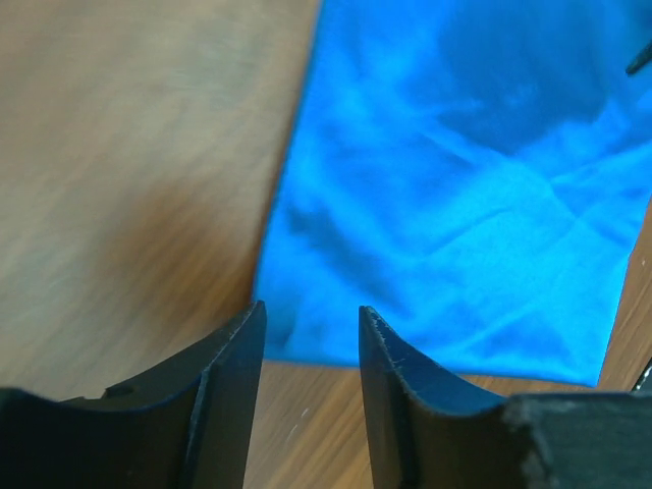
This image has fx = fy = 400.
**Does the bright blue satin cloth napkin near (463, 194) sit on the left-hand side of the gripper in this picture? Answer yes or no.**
No.

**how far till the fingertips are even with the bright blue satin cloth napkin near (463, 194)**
The bright blue satin cloth napkin near (463, 194): 8.5 centimetres.

